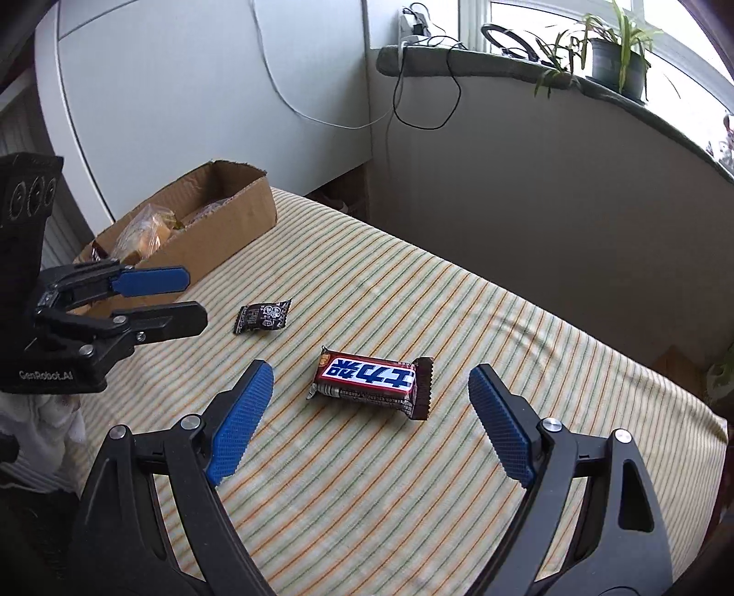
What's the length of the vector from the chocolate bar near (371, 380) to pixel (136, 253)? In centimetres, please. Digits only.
24.0

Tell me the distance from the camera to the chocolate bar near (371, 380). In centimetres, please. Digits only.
16.0

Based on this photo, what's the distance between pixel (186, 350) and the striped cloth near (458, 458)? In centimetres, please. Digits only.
22.1

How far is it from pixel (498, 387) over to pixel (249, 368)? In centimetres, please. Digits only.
9.4

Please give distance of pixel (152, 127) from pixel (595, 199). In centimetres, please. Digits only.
75.5

